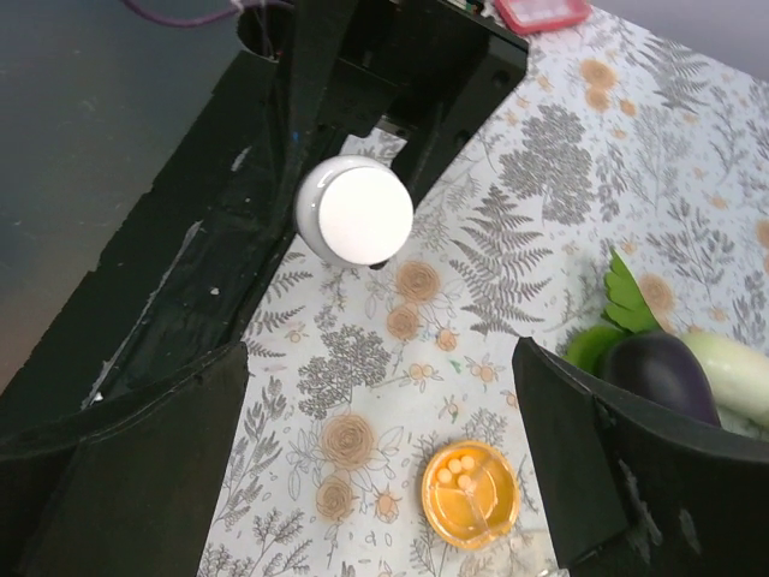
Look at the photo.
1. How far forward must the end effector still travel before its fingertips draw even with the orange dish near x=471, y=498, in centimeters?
2.8
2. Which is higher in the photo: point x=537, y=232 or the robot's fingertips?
point x=537, y=232
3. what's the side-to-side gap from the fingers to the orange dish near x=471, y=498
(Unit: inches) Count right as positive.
+2.6
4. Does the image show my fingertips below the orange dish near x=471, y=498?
no
